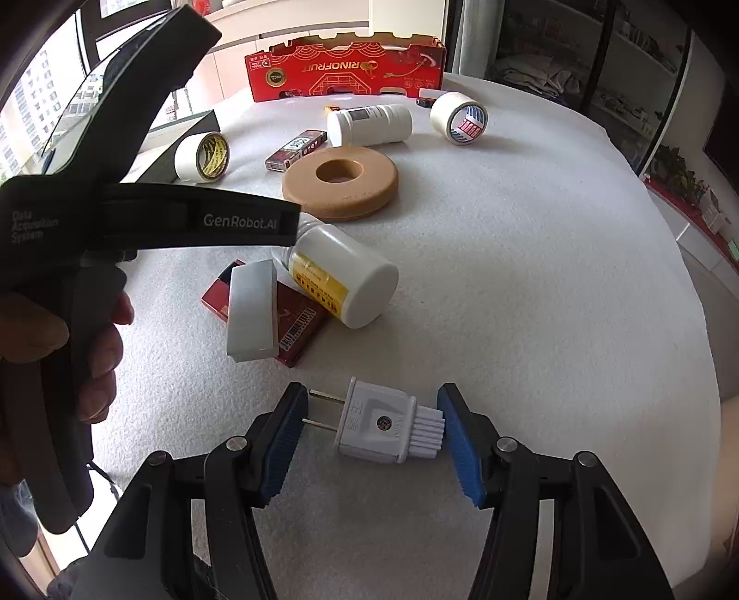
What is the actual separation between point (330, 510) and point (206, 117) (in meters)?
0.39

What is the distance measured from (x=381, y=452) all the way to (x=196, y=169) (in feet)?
0.81

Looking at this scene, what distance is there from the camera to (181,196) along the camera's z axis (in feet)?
0.22

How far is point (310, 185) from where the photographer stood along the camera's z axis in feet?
0.58

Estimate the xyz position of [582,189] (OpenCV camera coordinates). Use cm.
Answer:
(22.5, -13.6, 22.2)

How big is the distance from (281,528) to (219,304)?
11.6 cm

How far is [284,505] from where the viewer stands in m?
0.10

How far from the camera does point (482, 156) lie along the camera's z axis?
233 mm

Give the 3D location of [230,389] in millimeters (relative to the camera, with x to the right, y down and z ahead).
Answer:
(-70, 37, 125)

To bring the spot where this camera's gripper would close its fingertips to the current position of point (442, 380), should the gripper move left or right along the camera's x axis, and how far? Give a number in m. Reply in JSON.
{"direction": "right", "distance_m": 0.032}

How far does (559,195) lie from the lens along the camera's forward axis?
20.9cm

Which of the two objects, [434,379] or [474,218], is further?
[474,218]

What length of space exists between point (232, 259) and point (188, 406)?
95mm

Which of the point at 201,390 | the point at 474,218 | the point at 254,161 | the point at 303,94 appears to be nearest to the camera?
the point at 201,390

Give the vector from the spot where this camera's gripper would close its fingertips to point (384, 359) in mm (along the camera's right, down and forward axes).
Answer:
(5, -16, 5)

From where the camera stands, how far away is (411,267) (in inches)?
6.37

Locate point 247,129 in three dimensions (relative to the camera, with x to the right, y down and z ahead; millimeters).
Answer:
(-156, -231, 273)

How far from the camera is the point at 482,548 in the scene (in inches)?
3.48

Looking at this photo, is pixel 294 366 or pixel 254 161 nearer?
pixel 294 366

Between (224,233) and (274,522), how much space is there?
0.391ft

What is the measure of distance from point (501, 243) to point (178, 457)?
0.753ft

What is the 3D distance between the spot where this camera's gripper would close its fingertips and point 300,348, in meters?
0.04

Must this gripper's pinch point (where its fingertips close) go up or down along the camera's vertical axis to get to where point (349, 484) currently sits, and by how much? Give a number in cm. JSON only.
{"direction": "down", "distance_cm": 3.5}

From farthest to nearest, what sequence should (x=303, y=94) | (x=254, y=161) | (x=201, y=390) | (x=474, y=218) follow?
(x=303, y=94) > (x=254, y=161) > (x=474, y=218) > (x=201, y=390)

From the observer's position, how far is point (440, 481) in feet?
0.35

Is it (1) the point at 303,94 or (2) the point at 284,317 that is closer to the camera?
(2) the point at 284,317

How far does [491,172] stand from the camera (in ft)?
0.72
